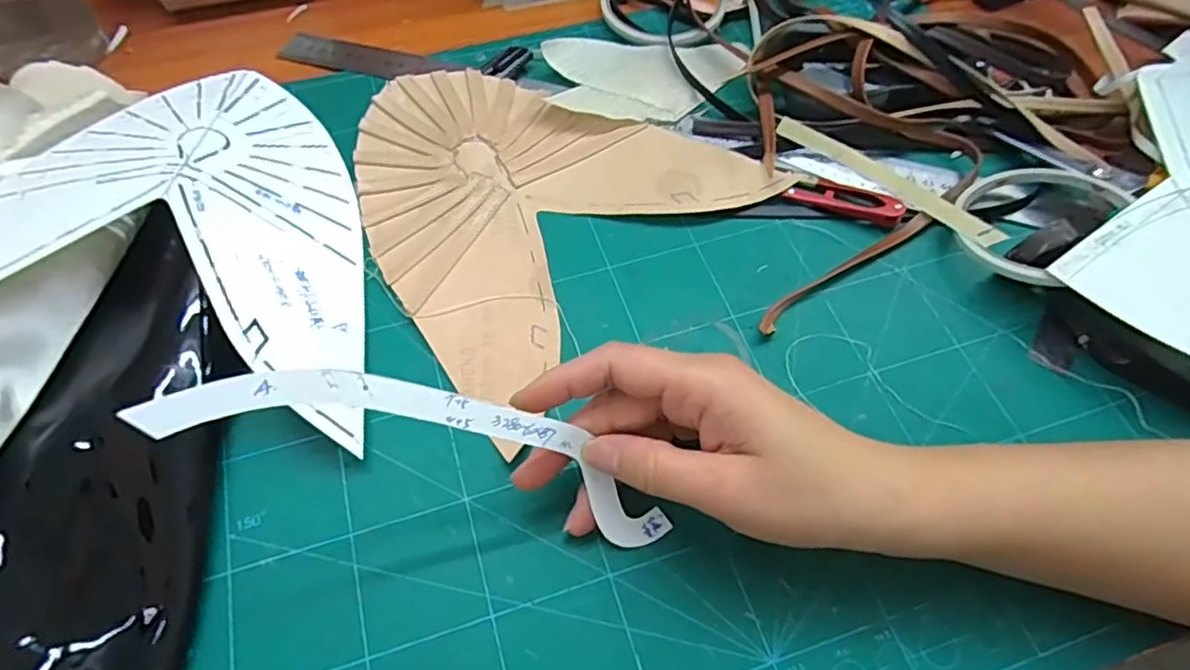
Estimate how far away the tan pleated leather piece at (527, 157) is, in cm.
36.7
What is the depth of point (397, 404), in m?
0.241
